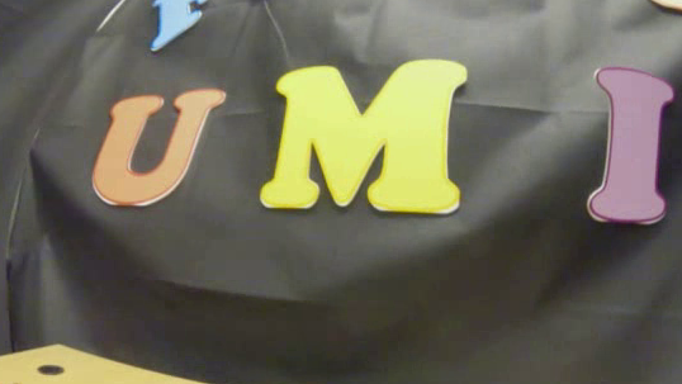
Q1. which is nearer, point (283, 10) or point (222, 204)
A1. point (222, 204)

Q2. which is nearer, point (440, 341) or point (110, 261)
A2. point (440, 341)

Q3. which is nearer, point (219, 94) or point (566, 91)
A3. point (566, 91)

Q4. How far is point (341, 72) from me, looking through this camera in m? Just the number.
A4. 0.751

